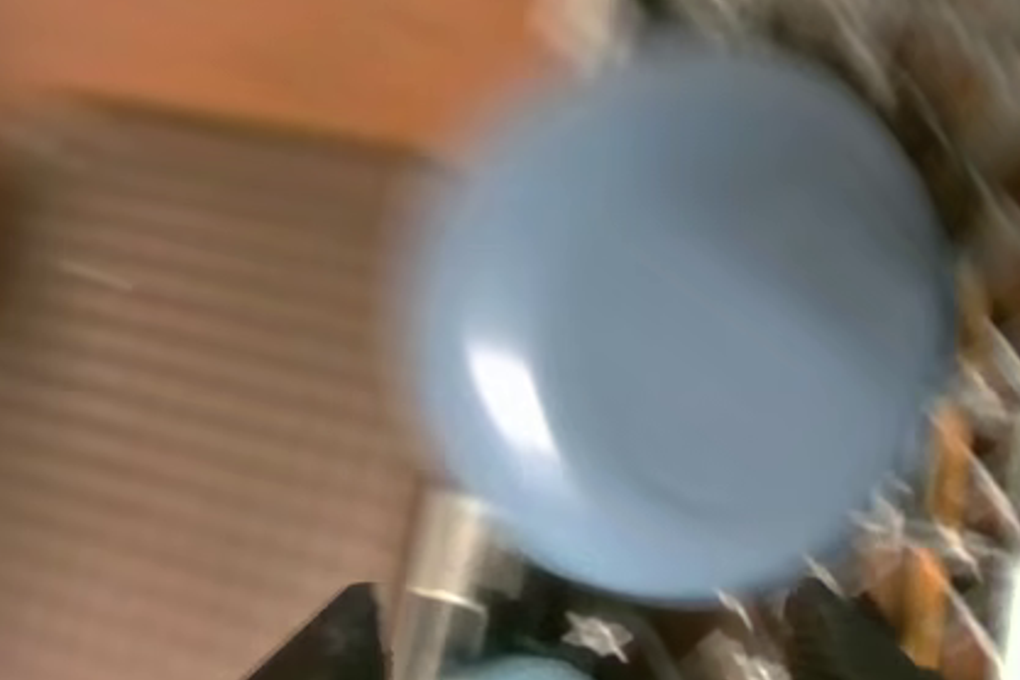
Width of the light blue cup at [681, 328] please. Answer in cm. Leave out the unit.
17.6
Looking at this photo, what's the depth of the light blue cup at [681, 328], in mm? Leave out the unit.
236
